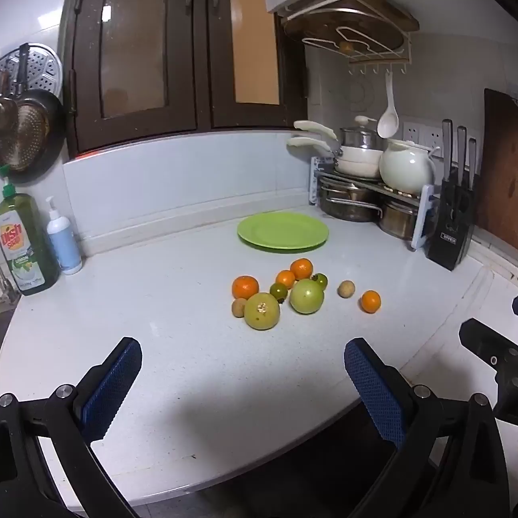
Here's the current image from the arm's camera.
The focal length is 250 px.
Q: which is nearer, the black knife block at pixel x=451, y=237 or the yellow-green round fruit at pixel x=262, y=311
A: the yellow-green round fruit
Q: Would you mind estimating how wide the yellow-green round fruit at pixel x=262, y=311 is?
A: 4.6 cm
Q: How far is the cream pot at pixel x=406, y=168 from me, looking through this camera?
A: 44.3 cm
